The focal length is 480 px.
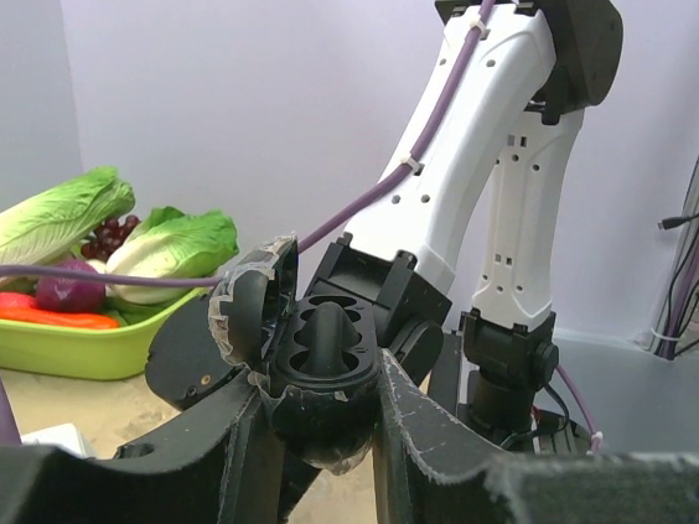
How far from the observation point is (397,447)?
0.075 metres

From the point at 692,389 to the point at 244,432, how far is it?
0.741m

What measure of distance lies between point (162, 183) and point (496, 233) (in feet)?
2.165

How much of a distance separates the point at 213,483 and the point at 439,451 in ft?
0.108

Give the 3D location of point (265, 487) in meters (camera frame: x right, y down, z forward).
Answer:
(-0.017, 0.046, 0.096)

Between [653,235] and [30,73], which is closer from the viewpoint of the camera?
[653,235]

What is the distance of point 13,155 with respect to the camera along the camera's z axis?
30.20 inches

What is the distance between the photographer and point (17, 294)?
1.912ft

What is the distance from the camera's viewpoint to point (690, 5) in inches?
23.91

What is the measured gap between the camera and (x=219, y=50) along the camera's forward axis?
782 millimetres

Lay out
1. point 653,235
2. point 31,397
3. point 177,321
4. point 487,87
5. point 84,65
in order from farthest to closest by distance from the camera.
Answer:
point 84,65 → point 653,235 → point 31,397 → point 487,87 → point 177,321

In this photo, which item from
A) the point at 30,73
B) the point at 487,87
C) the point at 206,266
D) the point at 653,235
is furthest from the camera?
the point at 30,73

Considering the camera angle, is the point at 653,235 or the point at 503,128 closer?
the point at 503,128

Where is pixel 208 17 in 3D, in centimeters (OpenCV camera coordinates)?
(-22.1, -38.4, 77.1)

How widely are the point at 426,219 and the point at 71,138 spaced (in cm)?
83.0

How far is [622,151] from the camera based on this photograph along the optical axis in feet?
2.220

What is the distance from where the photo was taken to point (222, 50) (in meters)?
0.781

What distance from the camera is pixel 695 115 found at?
2.099 feet

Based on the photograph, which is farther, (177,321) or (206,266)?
(206,266)

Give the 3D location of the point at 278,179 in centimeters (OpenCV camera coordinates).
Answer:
(-12.0, -13.9, 82.0)

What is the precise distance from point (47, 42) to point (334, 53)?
48.3cm

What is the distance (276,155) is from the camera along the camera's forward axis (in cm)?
80.9

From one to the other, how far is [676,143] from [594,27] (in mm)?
446
